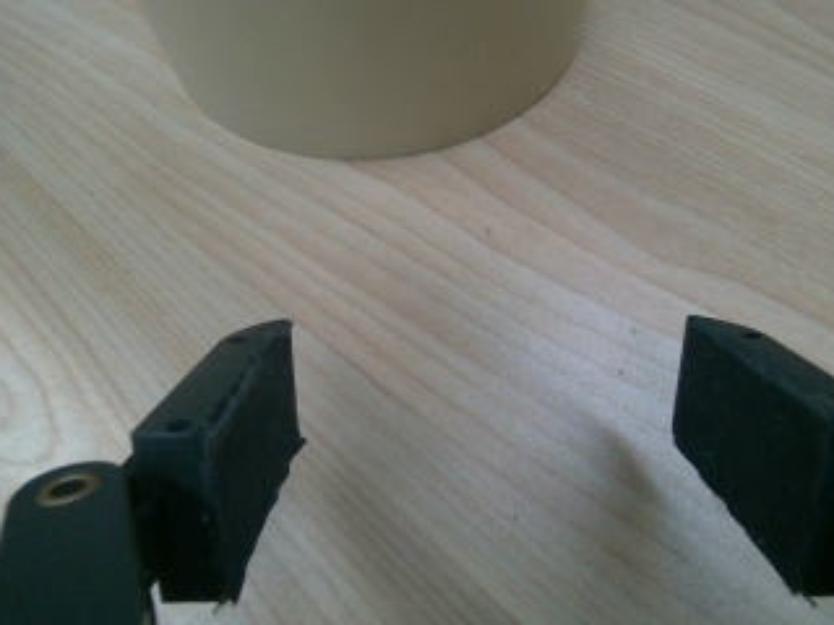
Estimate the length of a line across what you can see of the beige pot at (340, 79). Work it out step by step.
Real size ≈ 10.5 cm
Edges: (181, 79), (556, 79)
Size in the image = 556 − 181 = 375 px
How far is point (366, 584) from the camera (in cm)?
10.5
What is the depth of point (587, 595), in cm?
10.3
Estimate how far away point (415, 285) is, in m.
0.136
